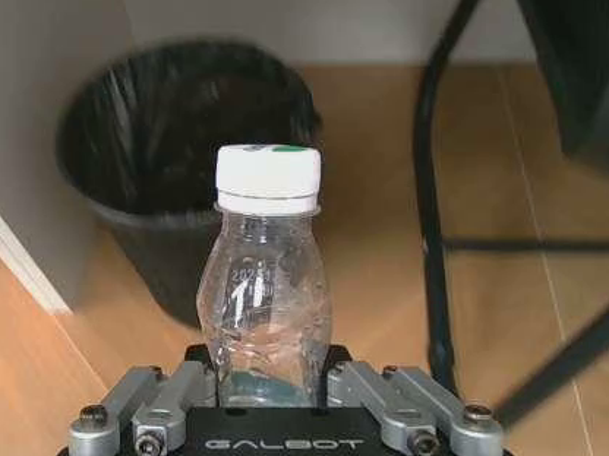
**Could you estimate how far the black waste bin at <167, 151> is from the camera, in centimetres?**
69 centimetres.

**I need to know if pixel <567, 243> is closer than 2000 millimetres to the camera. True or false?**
True.

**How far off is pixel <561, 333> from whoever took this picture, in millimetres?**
728 millimetres.

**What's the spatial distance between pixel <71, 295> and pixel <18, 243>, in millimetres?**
145 millimetres.

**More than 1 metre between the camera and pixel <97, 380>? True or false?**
False.

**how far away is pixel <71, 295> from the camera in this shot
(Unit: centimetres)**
70 centimetres.

